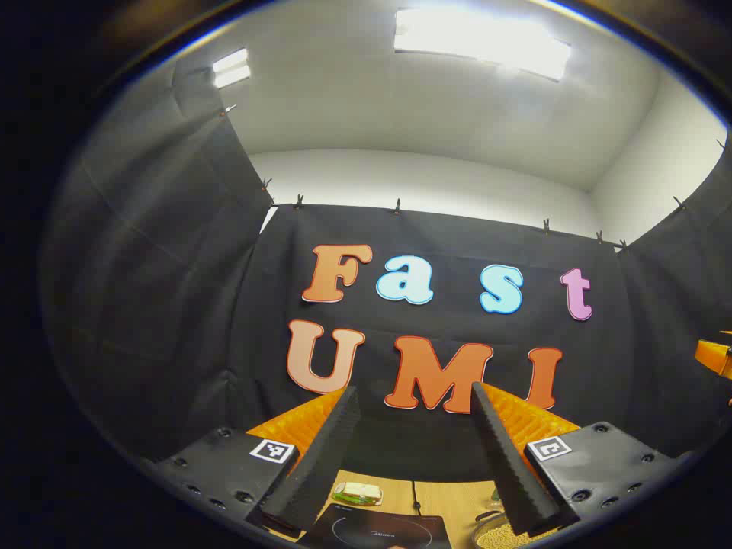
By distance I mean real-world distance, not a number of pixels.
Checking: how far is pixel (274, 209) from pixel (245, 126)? 1.94 m
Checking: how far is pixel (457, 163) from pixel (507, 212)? 0.74 m
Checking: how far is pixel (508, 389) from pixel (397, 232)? 0.80 m
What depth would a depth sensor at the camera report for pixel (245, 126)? 2.10 m
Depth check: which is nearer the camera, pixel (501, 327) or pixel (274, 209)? pixel (501, 327)
